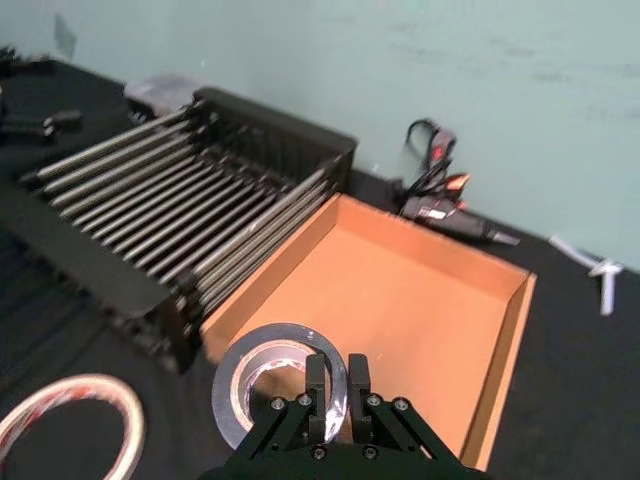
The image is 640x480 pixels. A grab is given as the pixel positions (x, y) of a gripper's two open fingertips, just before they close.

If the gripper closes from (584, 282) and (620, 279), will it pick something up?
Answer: Yes

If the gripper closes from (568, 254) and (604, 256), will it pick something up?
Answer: No

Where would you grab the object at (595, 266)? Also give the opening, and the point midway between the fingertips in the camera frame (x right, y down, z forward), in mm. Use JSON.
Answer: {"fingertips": [[582, 274], [617, 276]], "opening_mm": 36, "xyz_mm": [279, 30, 392]}

